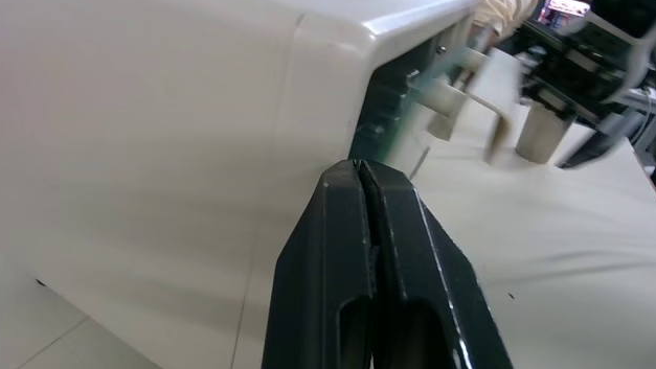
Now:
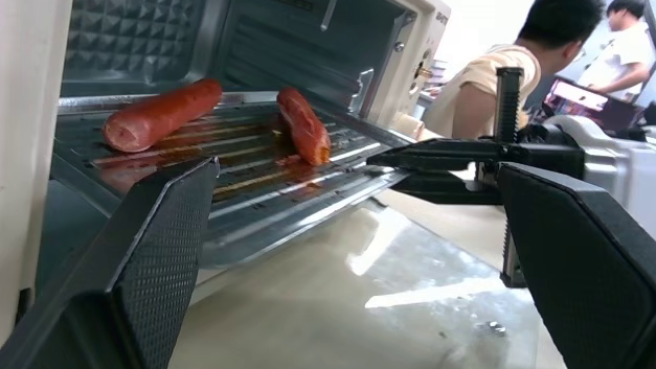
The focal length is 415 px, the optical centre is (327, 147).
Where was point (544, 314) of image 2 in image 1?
on the gripper
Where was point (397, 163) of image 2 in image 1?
moved
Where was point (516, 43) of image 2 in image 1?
out of view
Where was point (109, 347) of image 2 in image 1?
on the gripper
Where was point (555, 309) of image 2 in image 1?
on the gripper
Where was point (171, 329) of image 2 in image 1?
on the gripper
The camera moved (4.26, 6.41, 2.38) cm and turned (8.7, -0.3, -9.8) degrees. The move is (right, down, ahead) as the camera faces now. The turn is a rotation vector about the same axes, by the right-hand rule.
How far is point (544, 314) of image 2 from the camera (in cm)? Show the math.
In image 1: it moves with the camera, so can't triangulate
Estimated depth ~ 8.1 cm
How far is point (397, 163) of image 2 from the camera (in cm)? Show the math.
In image 1: it moved, so can't triangulate
Estimated depth ~ 26.4 cm
